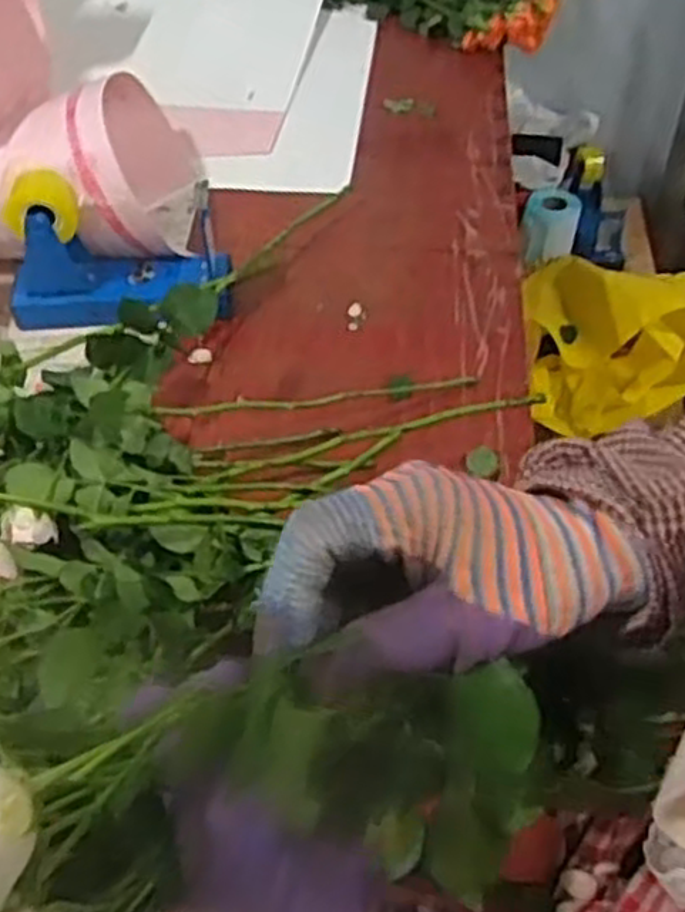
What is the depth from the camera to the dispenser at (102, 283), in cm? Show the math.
Edges: (18, 267), (231, 267)
True span across the view: about 19.4 cm
Span in the image = 231 - 18 = 213 px
Focal length: about 970 px
Depth = focal length * true span / span in the image = 970 * 19.4 / 213 = 88.3 cm
